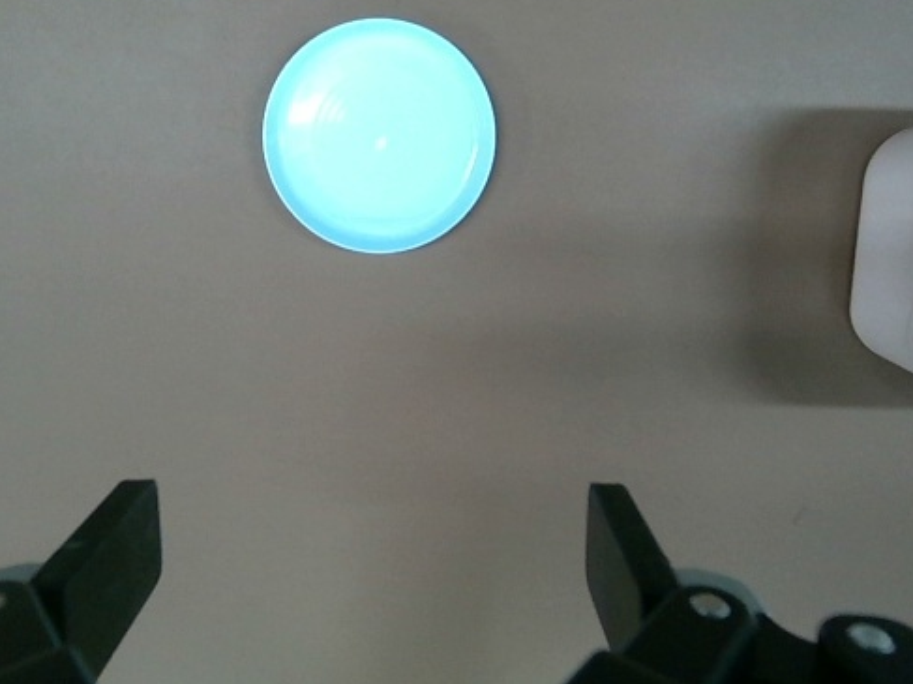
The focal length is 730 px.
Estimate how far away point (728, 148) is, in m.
0.61
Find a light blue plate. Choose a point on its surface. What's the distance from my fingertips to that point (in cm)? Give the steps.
Where the fingertips would meet: pixel (372, 524), depth ≈ 16.4 cm
Light blue plate: pixel (379, 133), depth ≈ 58.8 cm
Forward = object depth - fingertip depth = 58.8 - 16.4 = 42.4 cm
Right of the fingertips ≈ -2.1 cm
Down from the fingertips ≈ -15.6 cm
Total distance = sqrt(forward^2 + right^2 + down^2) = sqrt(42.4^2 + (-2.1)^2 + (-15.6)^2) = 45.2 cm
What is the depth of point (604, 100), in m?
0.60
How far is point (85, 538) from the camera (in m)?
0.12
